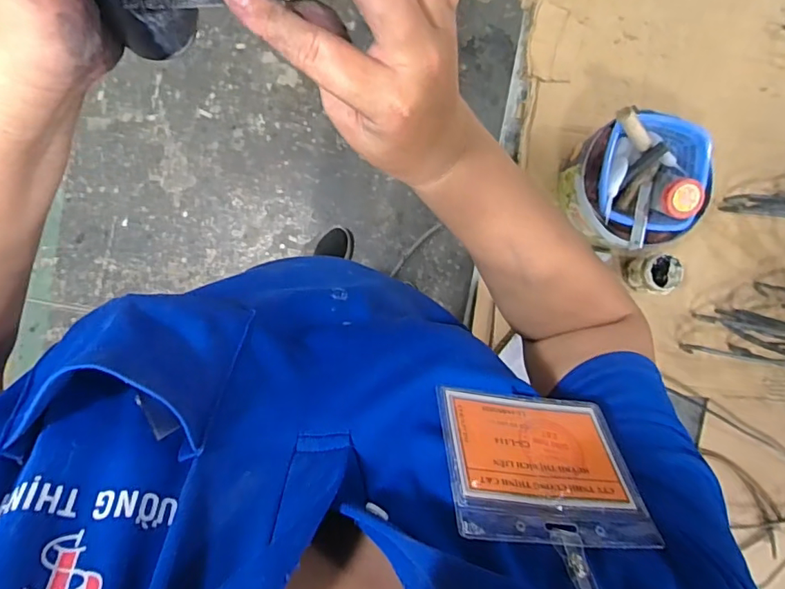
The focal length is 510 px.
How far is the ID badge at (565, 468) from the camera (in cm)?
25.8
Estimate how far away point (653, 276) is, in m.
0.721
